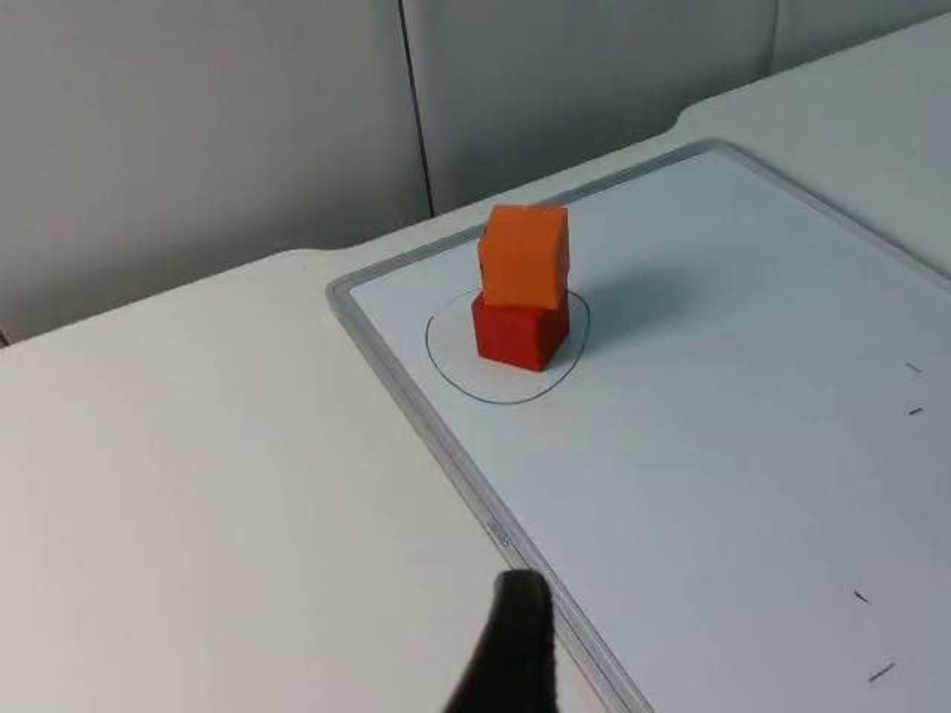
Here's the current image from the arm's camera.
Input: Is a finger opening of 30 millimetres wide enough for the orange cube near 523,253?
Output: nope
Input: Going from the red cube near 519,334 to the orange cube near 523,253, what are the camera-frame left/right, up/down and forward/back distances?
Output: 1 millimetre right, 50 millimetres up, 40 millimetres back
